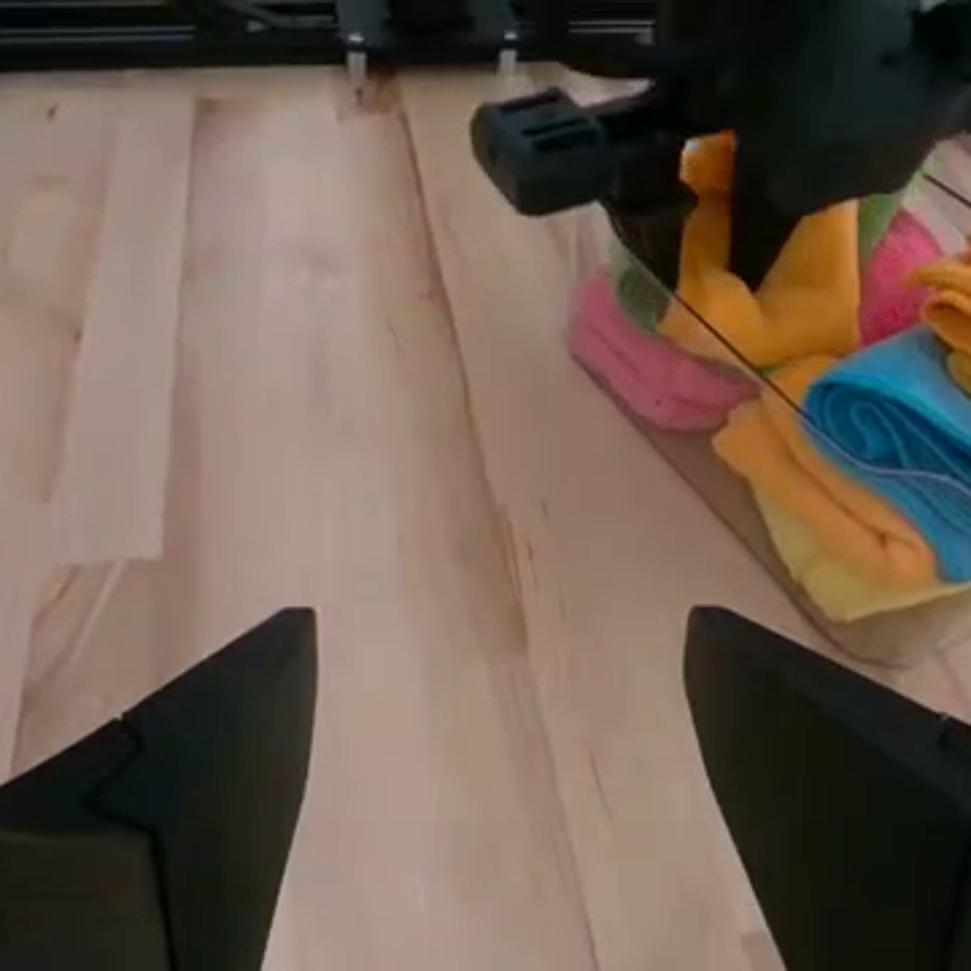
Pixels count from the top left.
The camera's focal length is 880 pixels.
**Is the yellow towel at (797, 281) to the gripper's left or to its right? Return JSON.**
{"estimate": "right"}

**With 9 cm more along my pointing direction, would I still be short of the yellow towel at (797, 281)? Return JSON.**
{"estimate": true}

